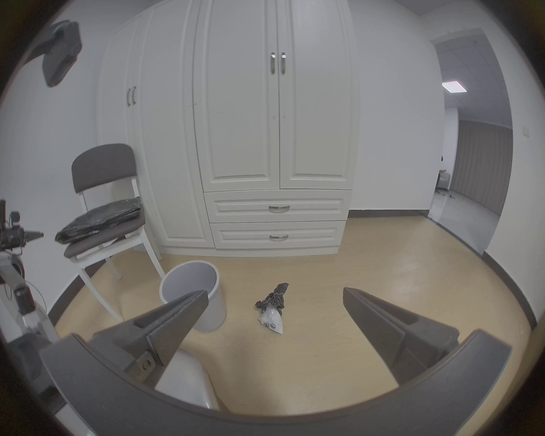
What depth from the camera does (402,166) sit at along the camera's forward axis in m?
1.16

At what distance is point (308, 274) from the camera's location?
79.5 centimetres

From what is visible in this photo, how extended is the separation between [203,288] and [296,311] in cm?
44.2

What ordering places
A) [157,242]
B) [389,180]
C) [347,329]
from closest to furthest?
[347,329] < [157,242] < [389,180]

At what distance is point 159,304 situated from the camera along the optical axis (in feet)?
1.88

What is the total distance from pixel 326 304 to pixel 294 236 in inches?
16.10

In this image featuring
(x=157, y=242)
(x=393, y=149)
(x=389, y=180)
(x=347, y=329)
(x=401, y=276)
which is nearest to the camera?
(x=347, y=329)

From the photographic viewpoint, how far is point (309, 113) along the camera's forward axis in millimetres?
572

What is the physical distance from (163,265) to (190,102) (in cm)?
98.0

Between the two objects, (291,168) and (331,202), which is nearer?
(291,168)

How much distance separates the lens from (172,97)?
0.50 m

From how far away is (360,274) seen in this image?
0.76 metres

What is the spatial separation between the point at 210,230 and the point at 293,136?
674 mm

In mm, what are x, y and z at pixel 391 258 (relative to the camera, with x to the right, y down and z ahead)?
(850, 285, 851)

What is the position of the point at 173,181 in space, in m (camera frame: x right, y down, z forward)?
(-0.534, -0.201, 0.693)

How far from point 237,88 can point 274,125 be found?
0.24 metres

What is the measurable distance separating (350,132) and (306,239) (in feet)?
2.06

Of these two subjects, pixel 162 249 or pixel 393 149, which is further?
pixel 393 149

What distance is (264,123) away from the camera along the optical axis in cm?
59.3

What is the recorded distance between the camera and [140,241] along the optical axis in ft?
1.54

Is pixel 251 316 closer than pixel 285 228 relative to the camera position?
Yes

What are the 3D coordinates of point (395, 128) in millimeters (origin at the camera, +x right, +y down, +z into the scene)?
(1181, -859, 1002)

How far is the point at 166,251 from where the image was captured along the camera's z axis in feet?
3.00
